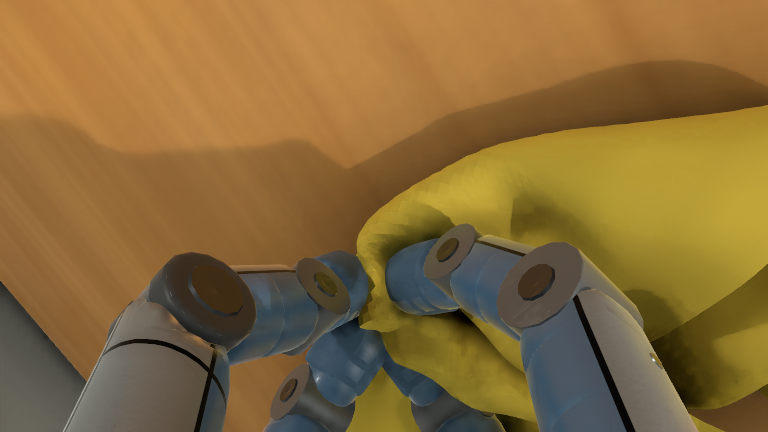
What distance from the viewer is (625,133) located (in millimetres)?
87

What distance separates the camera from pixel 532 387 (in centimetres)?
6.4

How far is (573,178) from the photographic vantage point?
0.292 feet

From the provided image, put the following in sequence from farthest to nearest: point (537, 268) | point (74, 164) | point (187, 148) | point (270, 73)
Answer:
point (74, 164) → point (187, 148) → point (270, 73) → point (537, 268)

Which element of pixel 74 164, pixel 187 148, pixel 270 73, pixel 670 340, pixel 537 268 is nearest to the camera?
pixel 537 268

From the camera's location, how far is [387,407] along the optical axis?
0.470 ft

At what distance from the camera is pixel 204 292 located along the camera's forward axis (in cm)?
7.0

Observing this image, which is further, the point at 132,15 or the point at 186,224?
the point at 186,224

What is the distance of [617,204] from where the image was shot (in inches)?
3.30

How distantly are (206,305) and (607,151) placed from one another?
66mm

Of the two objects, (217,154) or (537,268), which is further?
(217,154)

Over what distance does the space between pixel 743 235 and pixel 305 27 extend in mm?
94

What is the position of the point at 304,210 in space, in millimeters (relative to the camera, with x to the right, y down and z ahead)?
(-22, -1, 142)

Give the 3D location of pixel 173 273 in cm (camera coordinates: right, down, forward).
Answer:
(-2.8, 0.8, 6.9)

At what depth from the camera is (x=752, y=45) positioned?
9.0 centimetres

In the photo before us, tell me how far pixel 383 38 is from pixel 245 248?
77mm

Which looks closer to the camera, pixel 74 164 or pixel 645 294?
pixel 645 294

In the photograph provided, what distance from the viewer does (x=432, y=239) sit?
0.11 metres

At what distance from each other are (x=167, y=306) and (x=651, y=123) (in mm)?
80

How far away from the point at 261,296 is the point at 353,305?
30mm

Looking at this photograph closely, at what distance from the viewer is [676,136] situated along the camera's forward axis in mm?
82

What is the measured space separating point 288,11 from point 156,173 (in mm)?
69

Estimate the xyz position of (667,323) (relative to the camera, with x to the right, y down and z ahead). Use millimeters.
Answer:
(48, 18, 89)
